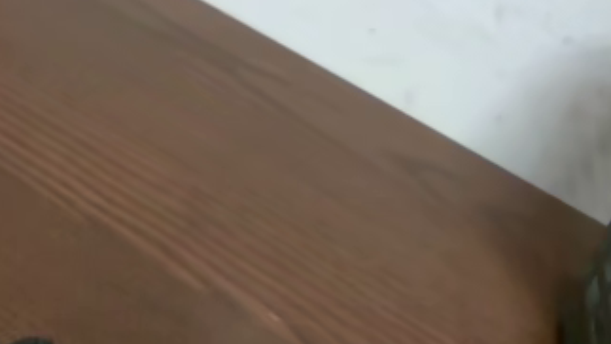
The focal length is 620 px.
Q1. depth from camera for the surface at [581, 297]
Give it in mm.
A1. 412 mm.

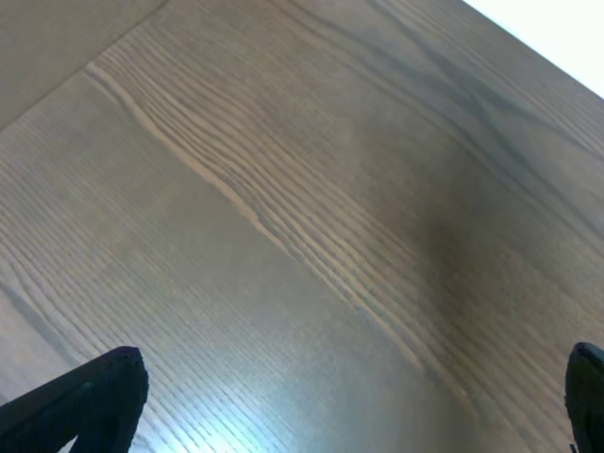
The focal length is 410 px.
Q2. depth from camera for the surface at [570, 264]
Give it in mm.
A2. 368 mm.

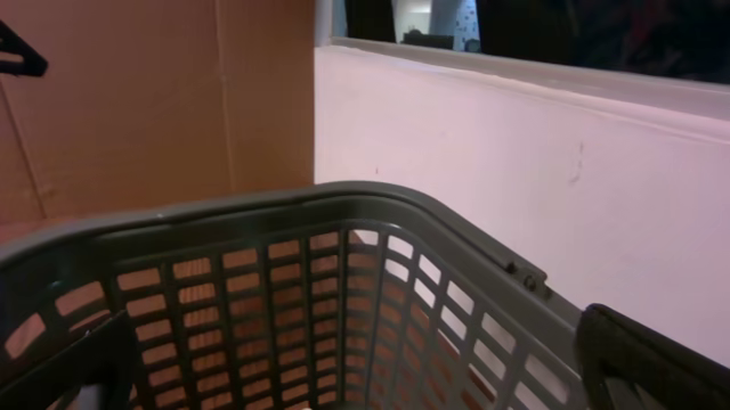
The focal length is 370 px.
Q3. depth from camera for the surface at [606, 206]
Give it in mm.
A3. 303 mm.

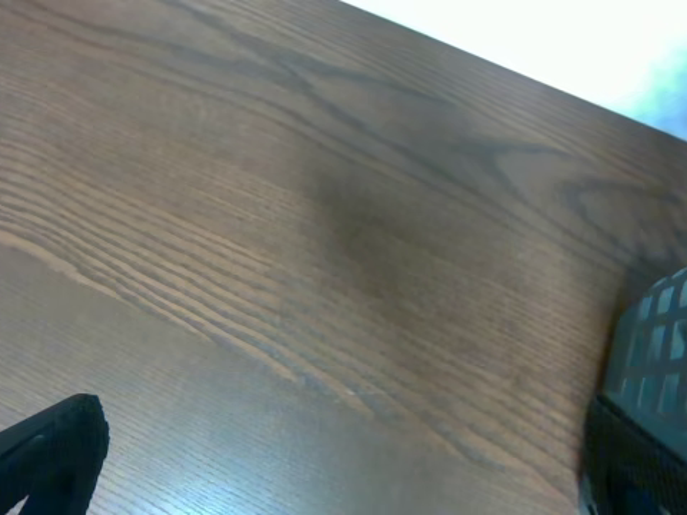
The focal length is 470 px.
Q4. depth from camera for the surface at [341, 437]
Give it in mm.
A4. 351 mm.

